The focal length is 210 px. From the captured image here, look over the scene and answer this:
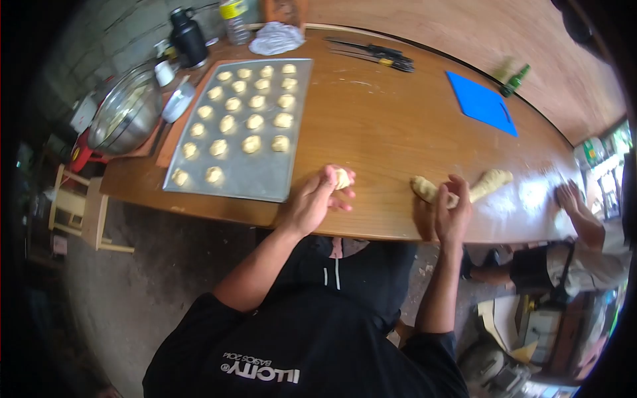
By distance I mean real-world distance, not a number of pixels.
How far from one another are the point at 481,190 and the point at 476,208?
0.056 metres

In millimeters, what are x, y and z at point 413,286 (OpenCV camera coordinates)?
(504, 510, 1051)

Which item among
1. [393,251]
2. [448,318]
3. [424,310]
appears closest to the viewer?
[448,318]

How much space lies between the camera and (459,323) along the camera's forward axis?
3.453 feet

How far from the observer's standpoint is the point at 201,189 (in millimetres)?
403

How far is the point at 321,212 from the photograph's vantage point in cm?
31.5

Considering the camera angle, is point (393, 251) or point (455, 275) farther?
point (393, 251)

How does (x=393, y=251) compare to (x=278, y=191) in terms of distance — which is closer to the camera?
(x=278, y=191)

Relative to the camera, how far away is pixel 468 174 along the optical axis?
1.538ft

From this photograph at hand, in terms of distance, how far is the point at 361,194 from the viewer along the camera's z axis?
1.485 feet

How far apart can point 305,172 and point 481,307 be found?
156.8cm

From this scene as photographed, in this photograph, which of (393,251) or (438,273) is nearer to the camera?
(438,273)

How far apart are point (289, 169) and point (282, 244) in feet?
0.540

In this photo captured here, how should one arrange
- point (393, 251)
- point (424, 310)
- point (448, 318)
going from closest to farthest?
1. point (448, 318)
2. point (424, 310)
3. point (393, 251)

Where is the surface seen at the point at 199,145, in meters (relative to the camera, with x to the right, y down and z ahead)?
(-0.331, -0.139, 0.440)

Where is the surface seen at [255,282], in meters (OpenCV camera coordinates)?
(-0.127, 0.145, 0.322)

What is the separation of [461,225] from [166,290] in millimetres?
1836

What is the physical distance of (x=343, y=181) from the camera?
0.320m

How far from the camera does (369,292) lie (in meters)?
0.526

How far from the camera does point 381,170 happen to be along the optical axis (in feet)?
1.511

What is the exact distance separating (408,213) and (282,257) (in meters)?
0.288

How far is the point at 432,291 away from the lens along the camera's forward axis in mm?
367

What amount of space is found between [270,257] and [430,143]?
1.599 feet
